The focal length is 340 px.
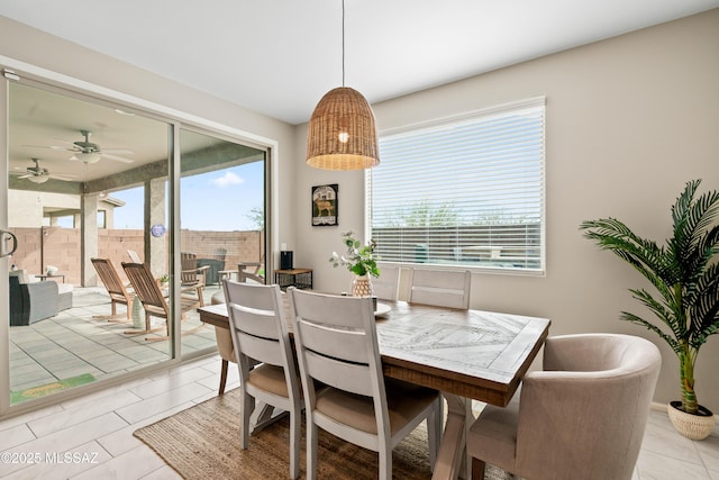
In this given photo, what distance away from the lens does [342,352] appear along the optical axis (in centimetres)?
137

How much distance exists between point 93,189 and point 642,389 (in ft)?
12.0

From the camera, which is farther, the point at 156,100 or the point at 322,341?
the point at 156,100

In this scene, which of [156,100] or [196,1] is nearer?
[196,1]

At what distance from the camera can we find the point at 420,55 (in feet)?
9.05

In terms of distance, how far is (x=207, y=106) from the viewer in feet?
11.4

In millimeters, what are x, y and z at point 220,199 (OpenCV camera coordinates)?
(-1514, -441, 3707)

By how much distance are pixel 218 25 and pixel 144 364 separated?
112 inches

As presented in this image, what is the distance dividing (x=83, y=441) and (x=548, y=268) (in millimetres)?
3428

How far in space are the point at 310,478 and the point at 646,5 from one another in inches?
133

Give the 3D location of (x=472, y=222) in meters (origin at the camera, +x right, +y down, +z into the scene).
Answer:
(1.06, -0.17, 3.20)

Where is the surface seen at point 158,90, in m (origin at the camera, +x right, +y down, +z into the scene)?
(-1.81, -1.35, 3.07)

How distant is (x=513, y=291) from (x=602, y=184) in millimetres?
1062

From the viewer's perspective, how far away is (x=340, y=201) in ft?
13.4

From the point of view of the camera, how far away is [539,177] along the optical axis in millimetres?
2848

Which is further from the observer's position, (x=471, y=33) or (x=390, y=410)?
(x=471, y=33)

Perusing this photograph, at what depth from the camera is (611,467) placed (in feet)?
3.66

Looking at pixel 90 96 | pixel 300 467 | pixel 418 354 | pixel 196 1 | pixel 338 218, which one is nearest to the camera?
pixel 418 354

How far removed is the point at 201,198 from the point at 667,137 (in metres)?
3.95

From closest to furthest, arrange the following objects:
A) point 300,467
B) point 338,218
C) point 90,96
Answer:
point 300,467, point 90,96, point 338,218

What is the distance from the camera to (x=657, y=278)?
84.4 inches

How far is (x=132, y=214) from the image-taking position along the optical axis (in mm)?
3014

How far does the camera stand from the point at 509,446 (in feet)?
4.16
